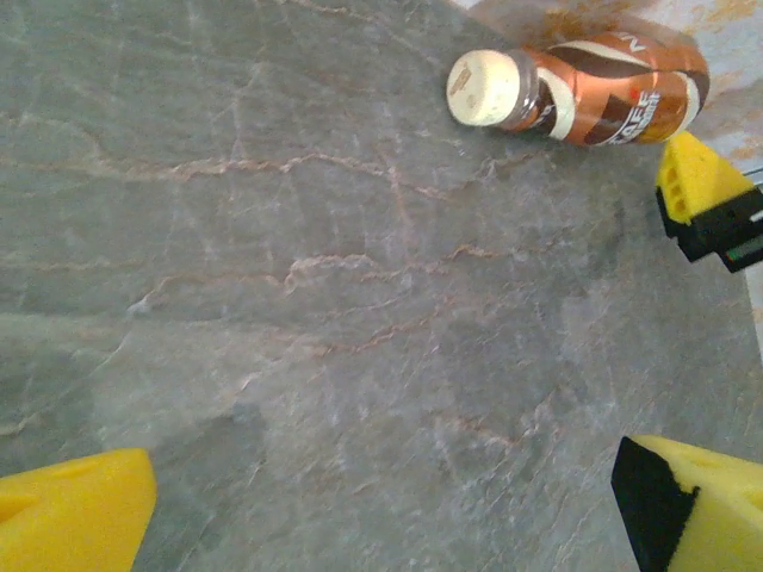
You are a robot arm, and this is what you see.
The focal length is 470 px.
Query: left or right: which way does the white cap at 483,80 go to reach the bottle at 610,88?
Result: right
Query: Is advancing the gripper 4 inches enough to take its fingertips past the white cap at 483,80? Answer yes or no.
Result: No
